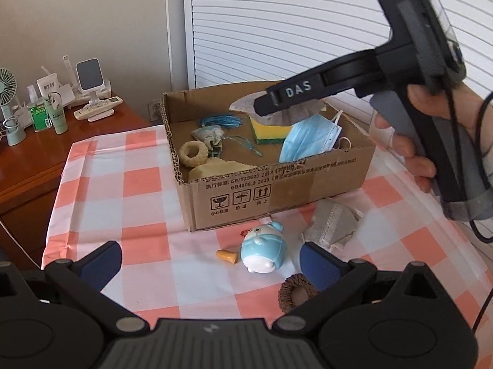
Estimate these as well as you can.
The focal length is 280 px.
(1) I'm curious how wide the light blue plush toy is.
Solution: 4.5 cm
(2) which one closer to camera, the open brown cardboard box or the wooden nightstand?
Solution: the open brown cardboard box
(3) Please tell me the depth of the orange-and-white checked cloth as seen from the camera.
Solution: 35.6 cm
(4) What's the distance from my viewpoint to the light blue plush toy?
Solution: 24.3 cm
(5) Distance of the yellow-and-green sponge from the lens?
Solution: 39.7 cm
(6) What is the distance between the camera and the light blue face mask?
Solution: 33.5 cm
